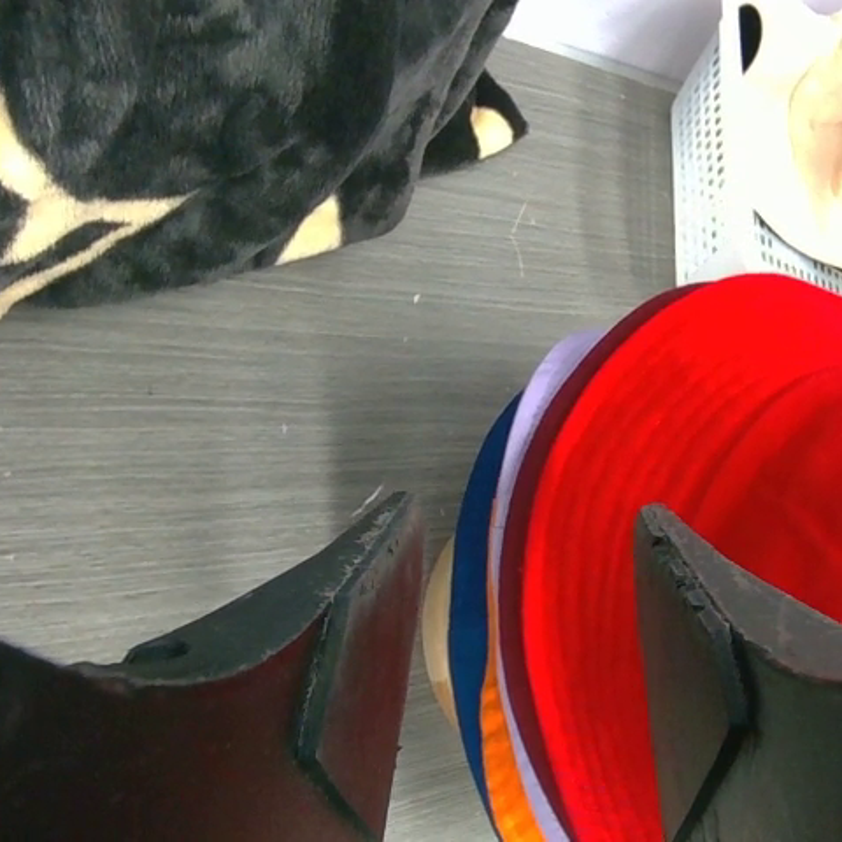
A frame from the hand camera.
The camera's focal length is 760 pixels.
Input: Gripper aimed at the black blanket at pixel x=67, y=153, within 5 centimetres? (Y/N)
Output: N
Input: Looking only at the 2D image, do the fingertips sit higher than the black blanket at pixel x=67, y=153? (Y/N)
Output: N
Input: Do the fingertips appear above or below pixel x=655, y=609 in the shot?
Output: above
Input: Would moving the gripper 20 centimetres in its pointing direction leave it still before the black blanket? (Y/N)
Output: N
